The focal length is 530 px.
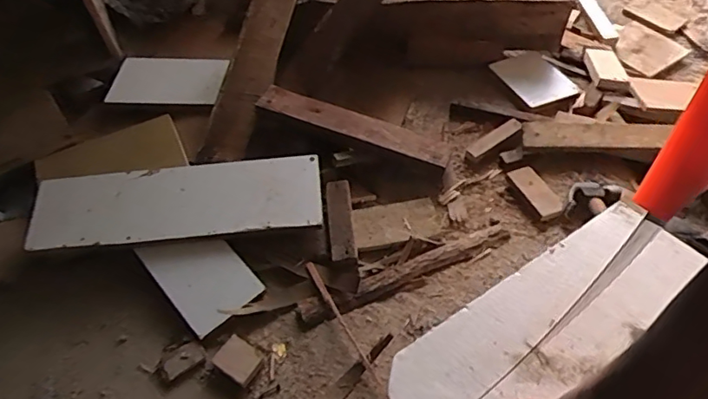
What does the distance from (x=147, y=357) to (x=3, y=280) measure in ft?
0.830

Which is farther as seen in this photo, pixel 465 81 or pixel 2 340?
pixel 465 81

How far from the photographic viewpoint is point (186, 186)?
77.2 cm

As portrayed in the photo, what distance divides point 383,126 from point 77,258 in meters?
0.480

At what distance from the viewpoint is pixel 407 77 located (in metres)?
0.953

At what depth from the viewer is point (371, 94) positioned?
0.943m

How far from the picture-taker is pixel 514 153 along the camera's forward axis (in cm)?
82.8

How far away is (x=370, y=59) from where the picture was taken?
93.2cm

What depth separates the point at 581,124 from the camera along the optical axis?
834 millimetres

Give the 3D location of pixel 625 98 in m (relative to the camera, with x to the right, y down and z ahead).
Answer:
(0.451, -0.168, 0.884)

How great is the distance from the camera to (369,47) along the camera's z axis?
3.041 feet

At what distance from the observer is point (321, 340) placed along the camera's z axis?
668 millimetres

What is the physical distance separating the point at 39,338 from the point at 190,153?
0.340 metres

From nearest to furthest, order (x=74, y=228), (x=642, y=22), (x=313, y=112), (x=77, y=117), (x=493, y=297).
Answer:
(x=493, y=297), (x=74, y=228), (x=313, y=112), (x=77, y=117), (x=642, y=22)

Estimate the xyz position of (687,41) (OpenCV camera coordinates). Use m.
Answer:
(0.652, -0.310, 1.040)

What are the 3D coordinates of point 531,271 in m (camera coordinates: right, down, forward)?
(0.140, 0.057, 0.420)

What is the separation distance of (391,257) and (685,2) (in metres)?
0.921

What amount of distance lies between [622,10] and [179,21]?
0.921 m

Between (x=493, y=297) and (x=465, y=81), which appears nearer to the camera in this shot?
(x=493, y=297)

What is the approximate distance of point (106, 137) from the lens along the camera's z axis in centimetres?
85.5

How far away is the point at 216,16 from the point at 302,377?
0.790 meters

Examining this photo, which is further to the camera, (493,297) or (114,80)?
(114,80)

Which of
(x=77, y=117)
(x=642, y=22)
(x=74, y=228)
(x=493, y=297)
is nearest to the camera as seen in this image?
(x=493, y=297)
